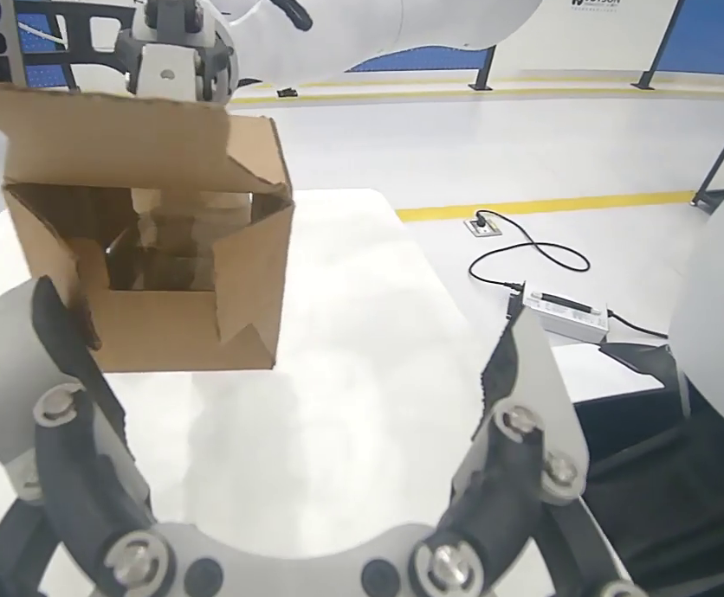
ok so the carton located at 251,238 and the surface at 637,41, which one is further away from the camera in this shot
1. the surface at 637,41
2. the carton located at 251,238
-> 1
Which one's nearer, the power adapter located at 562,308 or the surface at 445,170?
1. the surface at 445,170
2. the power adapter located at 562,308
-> 2
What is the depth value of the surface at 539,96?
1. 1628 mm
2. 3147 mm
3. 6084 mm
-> 2
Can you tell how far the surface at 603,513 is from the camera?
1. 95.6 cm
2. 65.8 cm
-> 2
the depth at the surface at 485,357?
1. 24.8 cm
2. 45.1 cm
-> 2
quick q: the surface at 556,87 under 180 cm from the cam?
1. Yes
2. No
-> 2
